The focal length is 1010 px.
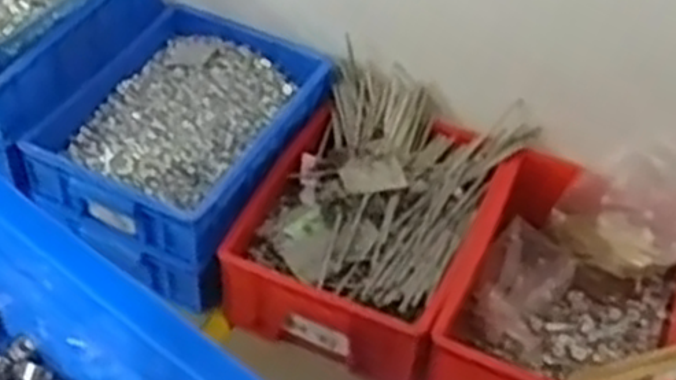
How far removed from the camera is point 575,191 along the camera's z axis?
5.026 ft

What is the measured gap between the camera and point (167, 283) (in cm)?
150.2

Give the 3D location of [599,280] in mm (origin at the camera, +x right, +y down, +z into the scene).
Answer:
(382, 132, 1496)

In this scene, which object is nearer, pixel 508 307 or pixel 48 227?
pixel 48 227

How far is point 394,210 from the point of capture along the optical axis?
4.850 ft

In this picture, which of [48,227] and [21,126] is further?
[21,126]

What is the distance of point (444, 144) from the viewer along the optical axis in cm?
162.7

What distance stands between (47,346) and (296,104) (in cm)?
114.8

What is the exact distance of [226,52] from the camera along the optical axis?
1703mm

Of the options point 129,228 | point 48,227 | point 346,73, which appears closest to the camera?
point 48,227

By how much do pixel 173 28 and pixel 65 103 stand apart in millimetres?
274

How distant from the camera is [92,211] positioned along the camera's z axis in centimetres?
146.6

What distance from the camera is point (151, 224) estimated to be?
55.72 inches

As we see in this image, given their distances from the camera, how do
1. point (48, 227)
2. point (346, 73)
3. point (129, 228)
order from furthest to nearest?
1. point (346, 73)
2. point (129, 228)
3. point (48, 227)

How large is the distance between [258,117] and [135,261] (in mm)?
307

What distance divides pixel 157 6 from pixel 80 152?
0.376 metres

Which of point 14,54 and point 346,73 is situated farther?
point 346,73

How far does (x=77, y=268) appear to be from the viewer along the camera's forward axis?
0.418 m

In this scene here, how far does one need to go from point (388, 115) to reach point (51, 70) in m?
0.536

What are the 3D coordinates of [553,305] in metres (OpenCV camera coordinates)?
(0.315, 0.168, 1.496)

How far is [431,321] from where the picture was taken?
1326 millimetres

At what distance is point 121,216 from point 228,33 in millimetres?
435

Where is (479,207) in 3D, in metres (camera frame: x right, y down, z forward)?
(0.207, 0.026, 1.493)
